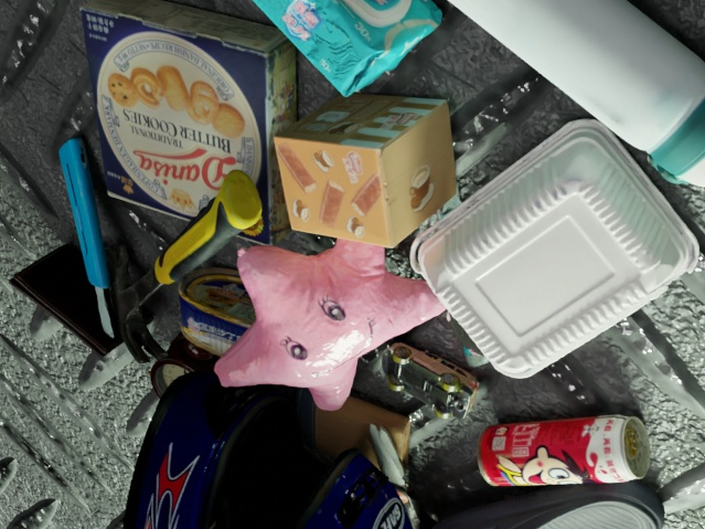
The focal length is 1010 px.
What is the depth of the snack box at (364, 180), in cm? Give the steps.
Edge pixels: (279, 172), (456, 173)
True span across the line of sight ~ 13.0 cm
Apparent span = sqrt((456 - 279)**2 + (173 - 172)**2) = 177 px
Distance = focal length * true span / apparent span = 1010 * 13.0 / 177 = 74.2 cm
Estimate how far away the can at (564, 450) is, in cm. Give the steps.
Edge pixels: (478, 454), (650, 448)
True span across the line of sight ~ 14.3 cm
Apparent span = sqrt((650 - 478)**2 + (454 - 448)**2) = 172 px
Distance = focal length * true span / apparent span = 1010 * 14.3 / 172 = 84.0 cm
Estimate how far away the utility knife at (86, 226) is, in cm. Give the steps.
Edge pixels: (68, 140), (115, 337)
True span across the line of sight ~ 19.6 cm
Apparent span = sqrt((115 - 68)**2 + (337 - 140)**2) = 203 px
Distance = focal length * true span / apparent span = 1010 * 19.6 / 203 = 97.5 cm
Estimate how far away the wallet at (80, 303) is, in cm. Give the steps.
Edge pixels: (44, 255), (162, 351)
True span across the line of sight ~ 15.4 cm
Apparent span = sqrt((162 - 44)**2 + (351 - 255)**2) = 152 px
Distance = focal length * true span / apparent span = 1010 * 15.4 / 152 = 102.3 cm
